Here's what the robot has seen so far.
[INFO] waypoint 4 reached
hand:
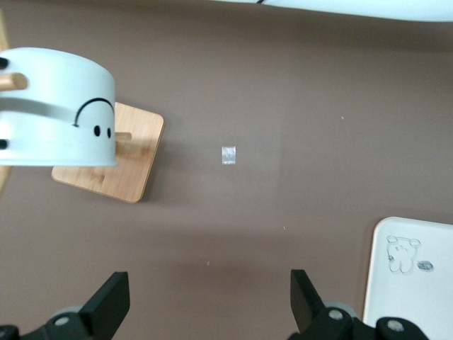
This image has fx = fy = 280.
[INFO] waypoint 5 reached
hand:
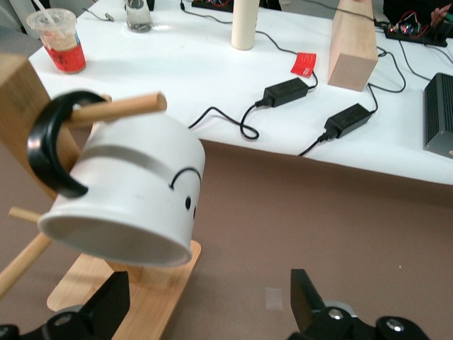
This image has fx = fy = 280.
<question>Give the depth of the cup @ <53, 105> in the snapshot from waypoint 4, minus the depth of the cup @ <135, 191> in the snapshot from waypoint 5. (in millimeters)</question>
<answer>49 mm</answer>
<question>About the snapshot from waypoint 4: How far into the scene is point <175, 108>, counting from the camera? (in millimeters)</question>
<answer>Approximately 491 mm</answer>
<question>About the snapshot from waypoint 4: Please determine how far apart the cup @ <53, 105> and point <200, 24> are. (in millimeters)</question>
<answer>Approximately 376 mm</answer>
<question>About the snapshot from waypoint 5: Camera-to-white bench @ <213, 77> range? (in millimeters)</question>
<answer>Approximately 711 mm</answer>
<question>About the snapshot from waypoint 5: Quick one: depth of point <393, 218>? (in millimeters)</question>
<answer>Approximately 491 mm</answer>
